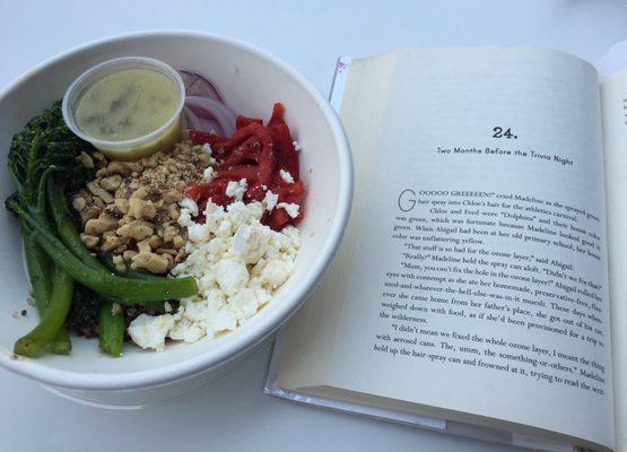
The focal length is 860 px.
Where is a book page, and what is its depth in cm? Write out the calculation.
Pixel: (473, 244)
Edge pixels: (470, 410), (473, 51)
Apparent size = sqrt((473 - 470)^2 + (410 - 51)^2) = 359 px
Real size: about 20.7 cm
Distance = focal length * real size / apparent size = 860 * 20.7 / 359 = 49.6 cm
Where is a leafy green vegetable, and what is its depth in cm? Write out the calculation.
Pixel: (64, 240)
Edge pixels: (28, 122), (105, 350)
Apparent size = sqrt((105 - 28)^2 + (350 - 122)^2) = 241 px
Real size: about 13.2 cm
Distance = focal length * real size / apparent size = 860 * 13.2 / 241 = 47.1 cm
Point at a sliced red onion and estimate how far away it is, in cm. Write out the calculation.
Pixel: (212, 112)
Edge pixels: (185, 97), (234, 125)
Apparent size = sqrt((234 - 185)^2 + (125 - 97)^2) = 56 px
Real size: about 3.5 cm
Distance = focal length * real size / apparent size = 860 * 3.5 / 56 = 53.8 cm
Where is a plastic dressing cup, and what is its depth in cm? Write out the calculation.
Pixel: (135, 142)
Edge pixels: (68, 88), (180, 129)
Apparent size = sqrt((180 - 68)^2 + (129 - 88)^2) = 119 px
Real size: about 7.1 cm
Distance = focal length * real size / apparent size = 860 * 7.1 / 119 = 51.3 cm
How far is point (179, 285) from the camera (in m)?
0.46
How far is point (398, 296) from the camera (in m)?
0.49
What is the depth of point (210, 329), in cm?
45.4
